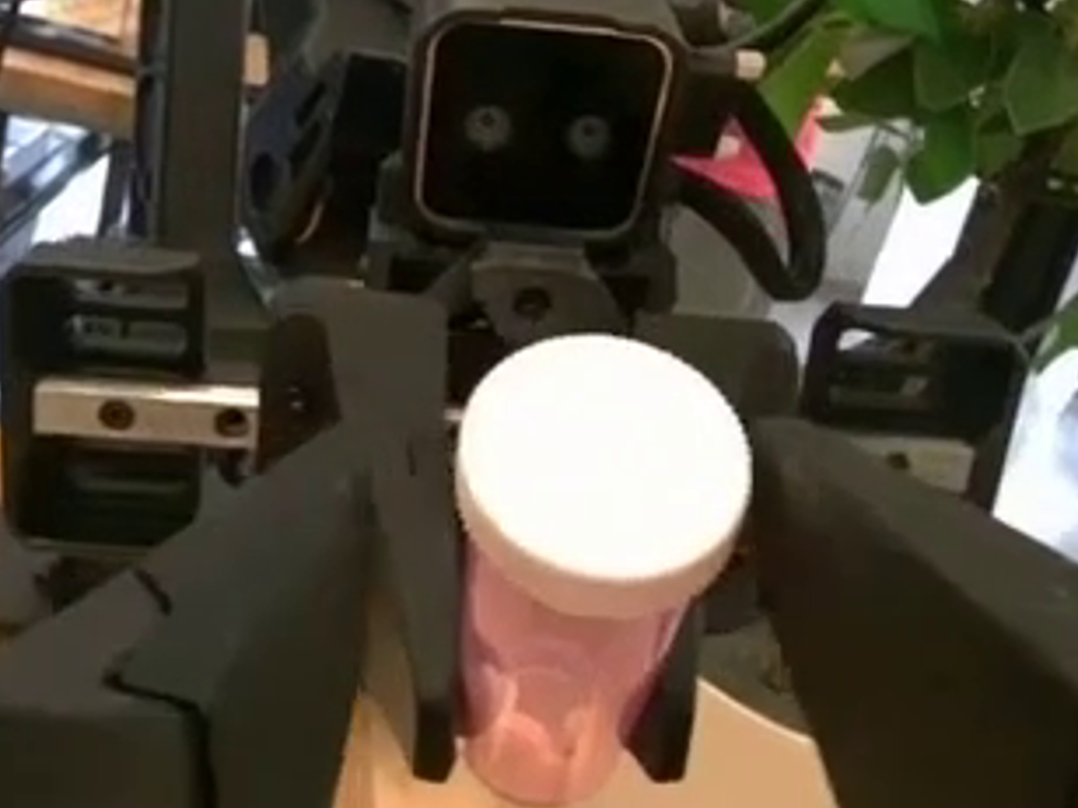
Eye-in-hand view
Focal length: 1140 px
please estimate depth for the cap
Answer: 10cm
